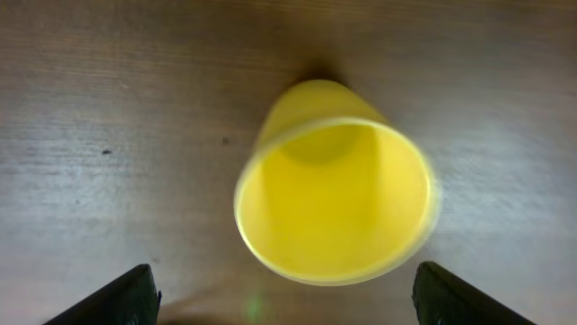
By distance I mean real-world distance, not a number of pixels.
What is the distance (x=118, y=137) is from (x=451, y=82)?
0.20m

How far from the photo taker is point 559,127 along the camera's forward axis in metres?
0.20

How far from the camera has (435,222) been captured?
233 mm

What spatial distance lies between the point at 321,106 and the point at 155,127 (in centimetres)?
12.0

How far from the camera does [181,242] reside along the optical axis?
249mm

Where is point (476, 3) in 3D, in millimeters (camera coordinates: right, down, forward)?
(96, -81, 168)

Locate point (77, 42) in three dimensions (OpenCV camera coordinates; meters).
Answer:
(-0.114, -0.065, 0.178)

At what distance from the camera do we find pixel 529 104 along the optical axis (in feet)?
0.64

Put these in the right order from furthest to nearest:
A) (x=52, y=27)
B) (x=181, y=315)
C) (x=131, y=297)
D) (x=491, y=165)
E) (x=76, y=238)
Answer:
(x=181, y=315)
(x=76, y=238)
(x=491, y=165)
(x=52, y=27)
(x=131, y=297)

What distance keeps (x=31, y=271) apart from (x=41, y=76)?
0.17 m

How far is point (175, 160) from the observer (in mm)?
214

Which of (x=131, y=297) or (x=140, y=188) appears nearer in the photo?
(x=131, y=297)

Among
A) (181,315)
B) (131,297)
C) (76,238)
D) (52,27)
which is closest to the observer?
(131,297)

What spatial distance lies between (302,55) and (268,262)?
110 millimetres

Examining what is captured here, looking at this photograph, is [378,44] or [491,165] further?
[491,165]

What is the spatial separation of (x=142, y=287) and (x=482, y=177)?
8.46 inches

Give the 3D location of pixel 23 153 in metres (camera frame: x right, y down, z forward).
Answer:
(-0.171, -0.006, 0.212)

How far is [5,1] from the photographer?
0.17 meters

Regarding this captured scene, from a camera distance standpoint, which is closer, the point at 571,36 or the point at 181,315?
the point at 571,36

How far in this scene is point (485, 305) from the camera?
6.7 cm

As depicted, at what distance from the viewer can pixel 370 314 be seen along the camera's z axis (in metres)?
0.29

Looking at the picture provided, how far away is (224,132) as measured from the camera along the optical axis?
20.4 centimetres

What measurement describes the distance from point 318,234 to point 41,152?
0.18 meters
